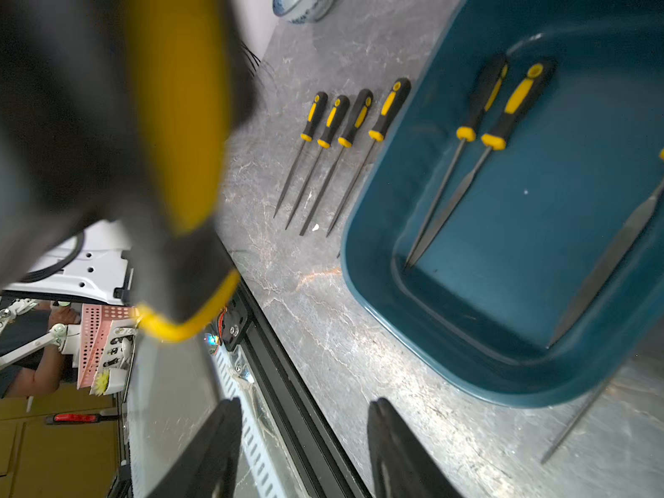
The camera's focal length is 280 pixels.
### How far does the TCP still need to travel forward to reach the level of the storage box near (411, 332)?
8.3 centimeters

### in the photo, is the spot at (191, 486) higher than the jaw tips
no

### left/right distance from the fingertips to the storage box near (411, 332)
right by 7.0 centimeters

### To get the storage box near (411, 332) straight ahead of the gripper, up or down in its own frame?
down

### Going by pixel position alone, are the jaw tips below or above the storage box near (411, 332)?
below

